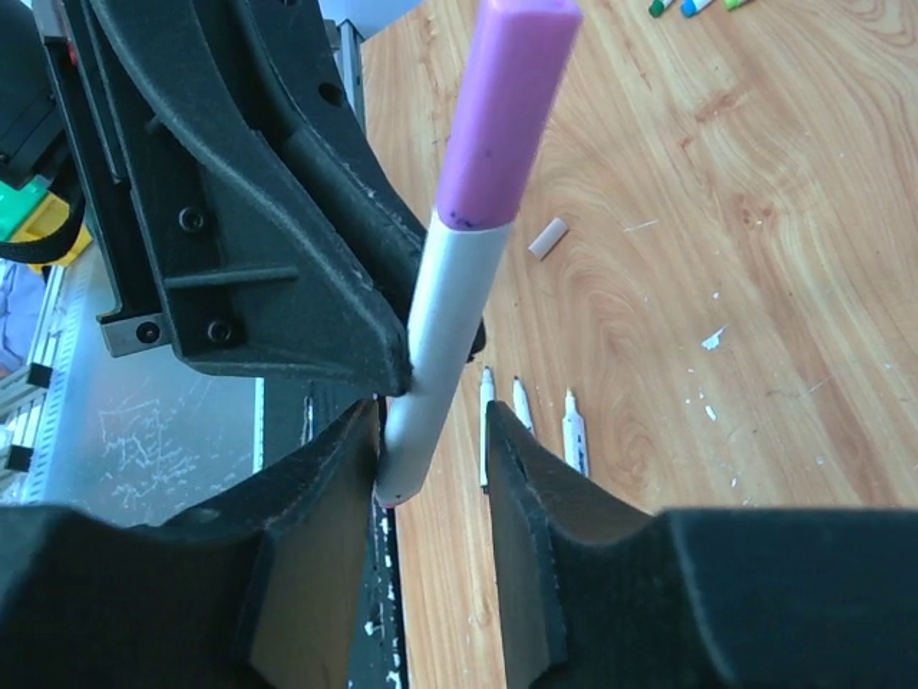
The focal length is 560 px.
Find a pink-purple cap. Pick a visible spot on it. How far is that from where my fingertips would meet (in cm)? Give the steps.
Where the fingertips would meet: at (430, 414), depth ~ 14.9 cm
Pink-purple cap: at (524, 36), depth ~ 6.5 cm
Ahead = object depth - fingertip depth = 6.5 - 14.9 = -8.4 cm
Right of the fingertips ~ 1.5 cm
Down from the fingertips ~ -5.5 cm
Distance = sqrt(ahead**2 + right**2 + down**2) = sqrt((-8.4)**2 + 1.5**2 + (-5.5)**2) = 10.2 cm
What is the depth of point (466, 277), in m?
0.088
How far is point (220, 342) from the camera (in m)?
0.148
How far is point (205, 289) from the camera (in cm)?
14.6
